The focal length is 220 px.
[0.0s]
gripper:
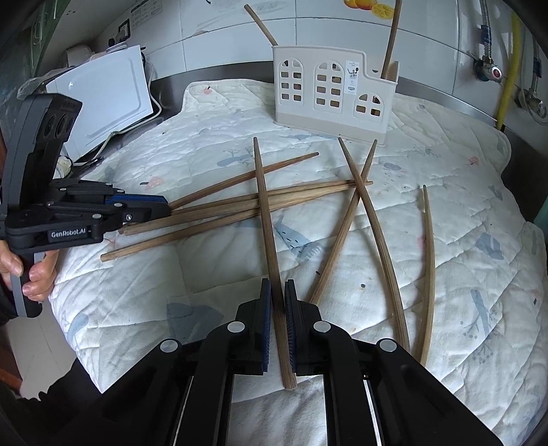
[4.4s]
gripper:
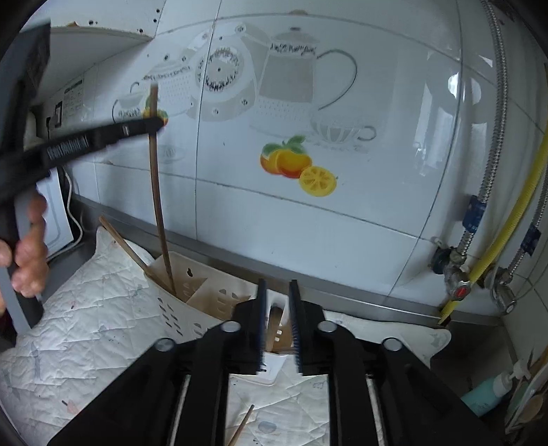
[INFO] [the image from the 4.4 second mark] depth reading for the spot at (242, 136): 26.0 centimeters.
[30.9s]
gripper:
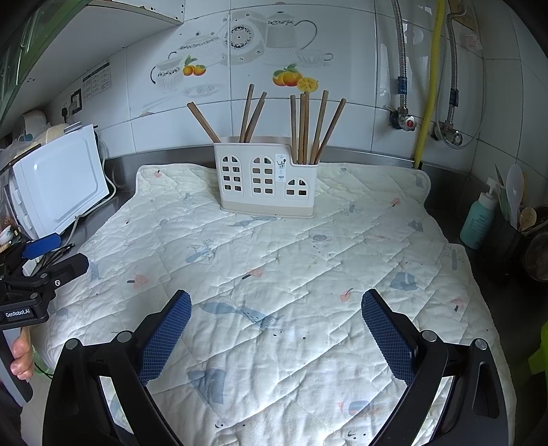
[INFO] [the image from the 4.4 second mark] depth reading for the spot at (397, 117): 19.6 centimeters.
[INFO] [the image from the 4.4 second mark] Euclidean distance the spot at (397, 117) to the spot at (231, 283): 28.2 centimeters.
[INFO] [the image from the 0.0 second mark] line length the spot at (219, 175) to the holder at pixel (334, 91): 20.5 centimeters.
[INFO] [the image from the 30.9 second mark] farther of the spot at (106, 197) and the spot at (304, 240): The spot at (106, 197).
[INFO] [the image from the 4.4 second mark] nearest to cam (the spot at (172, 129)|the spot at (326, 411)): The spot at (326, 411).
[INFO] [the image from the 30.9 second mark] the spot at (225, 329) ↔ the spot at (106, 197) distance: 62.1 centimeters.
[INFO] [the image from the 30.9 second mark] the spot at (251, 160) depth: 36.9 centimeters.
